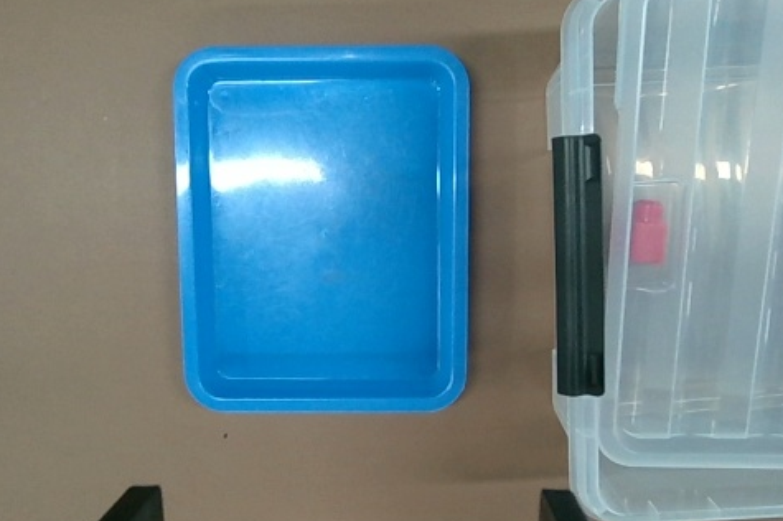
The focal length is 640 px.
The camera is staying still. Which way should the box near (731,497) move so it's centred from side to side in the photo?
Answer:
left
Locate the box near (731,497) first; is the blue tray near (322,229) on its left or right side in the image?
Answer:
left
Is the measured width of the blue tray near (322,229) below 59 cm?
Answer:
Yep
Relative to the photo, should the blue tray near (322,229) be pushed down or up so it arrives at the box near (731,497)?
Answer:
down
